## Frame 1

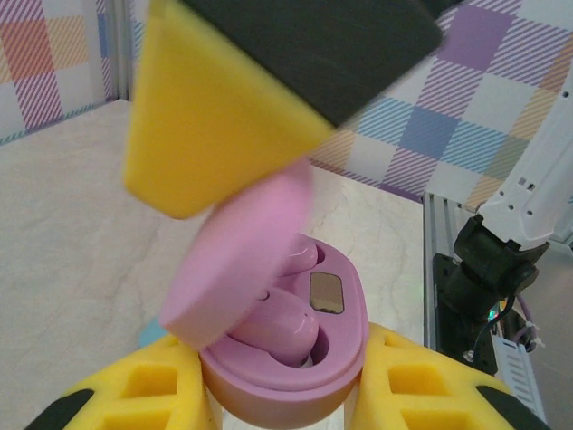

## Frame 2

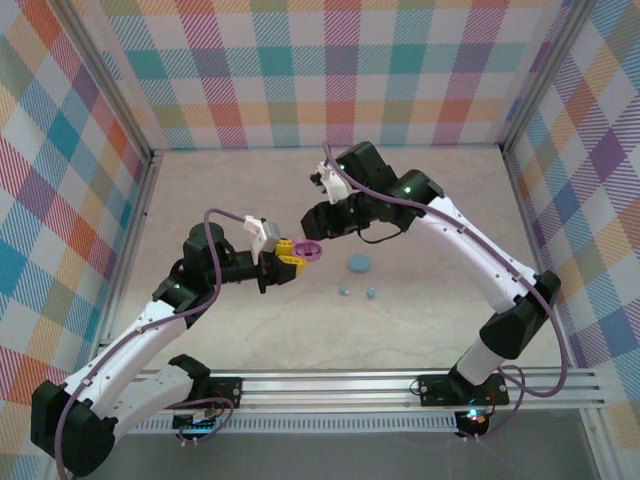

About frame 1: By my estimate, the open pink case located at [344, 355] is 7 centimeters from the camera.
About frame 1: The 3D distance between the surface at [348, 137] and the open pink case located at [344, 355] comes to 72 centimeters.
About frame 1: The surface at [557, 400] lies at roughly 41 centimeters from the camera.
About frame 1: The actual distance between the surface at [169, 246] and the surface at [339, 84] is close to 45 centimeters.
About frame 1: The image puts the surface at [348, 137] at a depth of 75 centimeters.
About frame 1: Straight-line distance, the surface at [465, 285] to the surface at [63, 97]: 79 centimeters.
